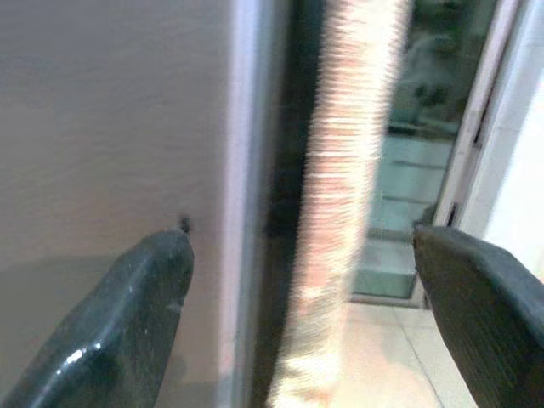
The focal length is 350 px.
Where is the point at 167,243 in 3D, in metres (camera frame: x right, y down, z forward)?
(-0.025, 0.009, 0.083)

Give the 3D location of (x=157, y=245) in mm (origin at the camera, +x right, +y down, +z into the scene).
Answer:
(-27, 10, 81)

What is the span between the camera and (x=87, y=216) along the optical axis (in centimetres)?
11.0

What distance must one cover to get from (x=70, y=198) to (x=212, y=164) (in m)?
0.046

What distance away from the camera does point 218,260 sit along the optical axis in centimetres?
11.5

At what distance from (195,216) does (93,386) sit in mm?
59

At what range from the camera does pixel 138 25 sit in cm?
9.0

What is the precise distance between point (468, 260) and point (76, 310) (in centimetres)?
7.7

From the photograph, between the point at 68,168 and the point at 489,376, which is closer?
the point at 489,376

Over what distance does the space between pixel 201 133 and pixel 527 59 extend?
1294 millimetres

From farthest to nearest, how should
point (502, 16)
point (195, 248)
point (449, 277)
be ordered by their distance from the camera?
point (502, 16), point (195, 248), point (449, 277)

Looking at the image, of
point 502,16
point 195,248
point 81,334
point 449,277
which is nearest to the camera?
point 81,334

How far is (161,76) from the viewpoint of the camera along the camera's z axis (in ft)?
0.324

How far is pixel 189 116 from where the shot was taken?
0.107m

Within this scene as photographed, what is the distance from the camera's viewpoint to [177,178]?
0.111 m

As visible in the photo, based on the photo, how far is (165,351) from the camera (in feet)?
0.249

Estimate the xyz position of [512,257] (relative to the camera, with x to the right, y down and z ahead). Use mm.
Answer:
(52, 12, 76)

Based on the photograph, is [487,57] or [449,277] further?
[487,57]

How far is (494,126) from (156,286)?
51.81 inches

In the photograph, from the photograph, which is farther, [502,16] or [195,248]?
[502,16]

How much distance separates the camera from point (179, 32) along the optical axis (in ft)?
0.308

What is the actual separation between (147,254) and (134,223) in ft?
0.116

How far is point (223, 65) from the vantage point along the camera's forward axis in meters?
0.099
